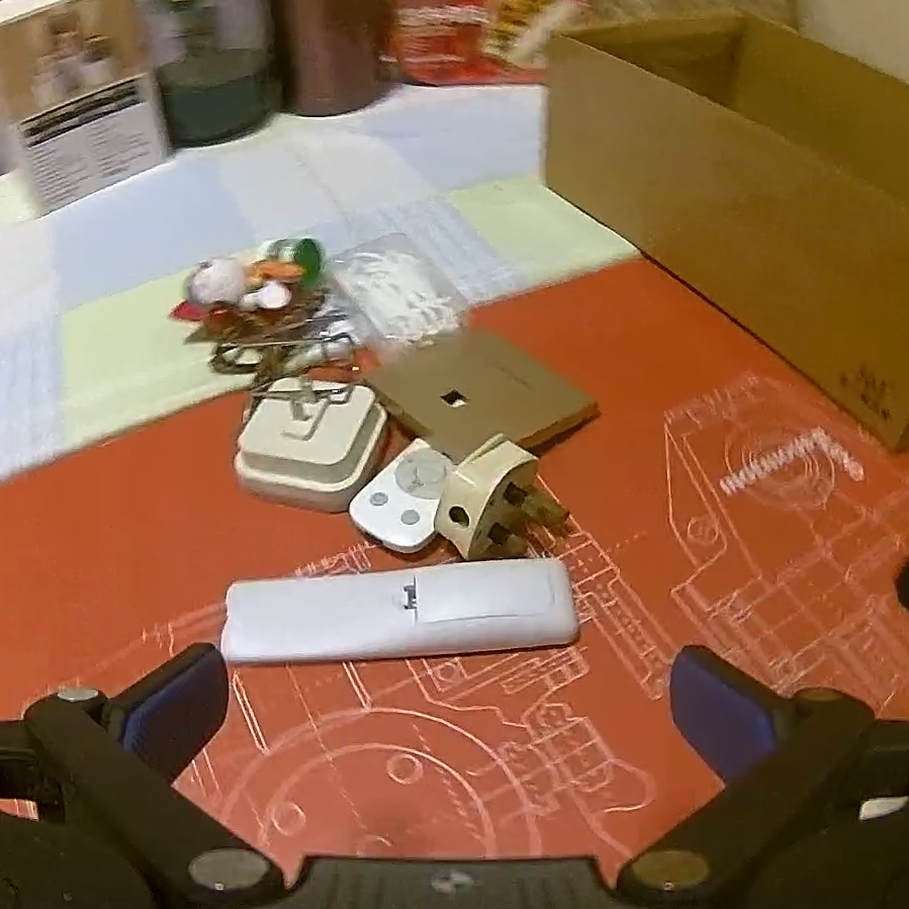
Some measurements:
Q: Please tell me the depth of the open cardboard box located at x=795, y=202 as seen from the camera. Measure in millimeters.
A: about 353 mm
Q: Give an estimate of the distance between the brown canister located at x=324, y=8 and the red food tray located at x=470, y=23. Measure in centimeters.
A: about 15.5 cm
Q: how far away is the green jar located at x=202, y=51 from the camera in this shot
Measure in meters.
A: about 0.559 m
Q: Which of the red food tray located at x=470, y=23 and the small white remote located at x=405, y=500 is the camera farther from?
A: the red food tray
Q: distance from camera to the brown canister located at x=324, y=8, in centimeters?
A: about 58.3 cm
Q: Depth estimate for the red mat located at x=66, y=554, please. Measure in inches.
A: about 13.2 in
